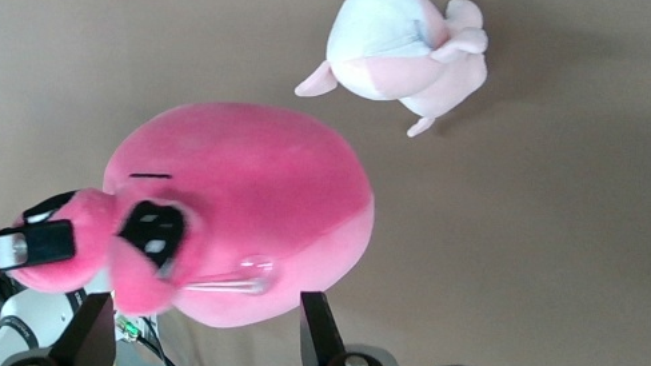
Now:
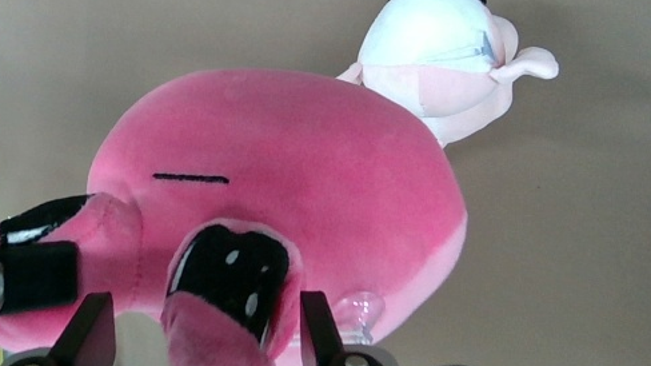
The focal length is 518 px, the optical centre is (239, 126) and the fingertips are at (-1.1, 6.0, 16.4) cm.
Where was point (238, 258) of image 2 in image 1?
[155, 219]
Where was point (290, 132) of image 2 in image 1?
[217, 145]
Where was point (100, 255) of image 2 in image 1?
[86, 227]
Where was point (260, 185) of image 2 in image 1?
[191, 179]
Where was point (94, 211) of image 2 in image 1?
[80, 199]
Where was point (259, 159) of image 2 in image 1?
[194, 163]
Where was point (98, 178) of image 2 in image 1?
[106, 178]
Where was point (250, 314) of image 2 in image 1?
[155, 251]
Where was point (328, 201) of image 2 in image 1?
[236, 191]
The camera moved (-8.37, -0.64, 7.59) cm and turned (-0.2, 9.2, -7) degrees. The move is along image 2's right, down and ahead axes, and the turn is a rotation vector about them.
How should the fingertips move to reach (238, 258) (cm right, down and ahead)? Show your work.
Same point in image 1: (155, 219)
Lens distortion: small
Corrected for the turn = (155, 219) rotated by (0.2, -9.2, 7) degrees = (56, 204)
Disparity in x = 56 − 238 = -182 px
Pixels from centre = 56 − 239 = -183 px
Depth = (focal length × move right − pixels from centre × move ahead) ÷ disparity = (518 × (-8.37) − (-183) × 7.59) ÷ (-182) = (-4335.66 − (-1388.97)) ÷ (-182) = -2946.69 ÷ (-182) = 16.2 cm
Right of the camera = (x − centre x) × depth ÷ focal length = (238 − 239) × 16.2 ÷ 518 = 0.0 cm
Down from the camera = (y − centre y) × depth ÷ focal length = (258 − 126) × 16.2 ÷ 518 = 4.1 cm
From the fingertips = (right, down, depth) − fingertips = (0.0, 4.1, 16.2) − (-1.1, 6.0, 16.4) = (1.1, -1.9, -0.2) cm
Would closing now pinch that exact spot? no
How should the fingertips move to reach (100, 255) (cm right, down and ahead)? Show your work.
Same point in image 1: (86, 227)
Lens distortion: small
Corrected for the turn = (86, 227) rotated by (0.2, -9.2, 7) degrees = (-22, 206)
Disparity in x = -22 − 100 = -122 px
Pixels from centre = -22 − 239 = -261 px
Depth = (focal length × move right − pixels from centre × move ahead) ÷ disparity = (518 × (-8.37) − (-261) × 7.59) ÷ (-122) = (-4335.66 − (-1980.99)) ÷ (-122) = -2354.67 ÷ (-122) = 19.3 cm
Right of the camera = (x − centre x) × depth ÷ focal length = (100 − 239) × 19.3 ÷ 518 = -5.2 cm
Down from the camera = (y − centre y) × depth ÷ focal length = (255 − 126) × 19.3 ÷ 518 = 4.8 cm
From the fingertips = (right, down, depth) − fingertips = (-5.2, 4.8, 19.3) − (-1.1, 6.0, 16.4) = (-4.1, -1.2, 2.9) cm
Would closing now pinch that exact spot? no
